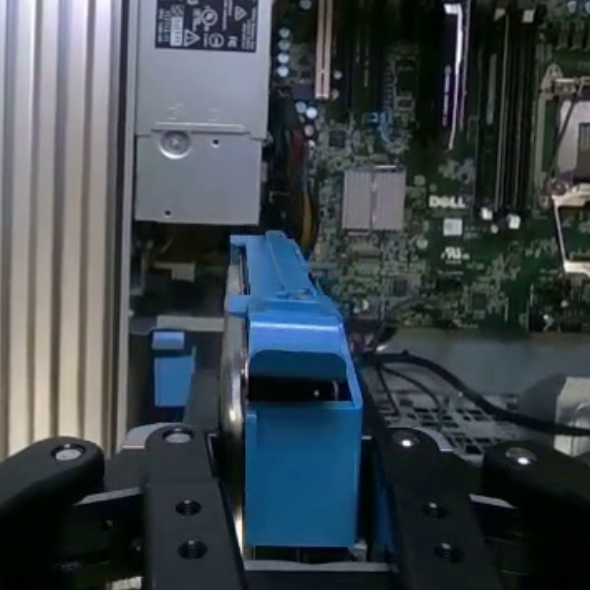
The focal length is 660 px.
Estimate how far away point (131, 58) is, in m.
0.324
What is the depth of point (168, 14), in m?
0.324
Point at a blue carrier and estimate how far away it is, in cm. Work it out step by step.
Position in the image: (289, 418)
Edge pixels: (243, 395), (360, 387)
Size in the image = √((360 − 243)² + (395 − 387)²) = 117 px
Actual size ≈ 2.2 cm
Distance = focal length × actual size / size in the image = 660 × 2.2 / 117 = 12.4 cm
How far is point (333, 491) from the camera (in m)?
0.119
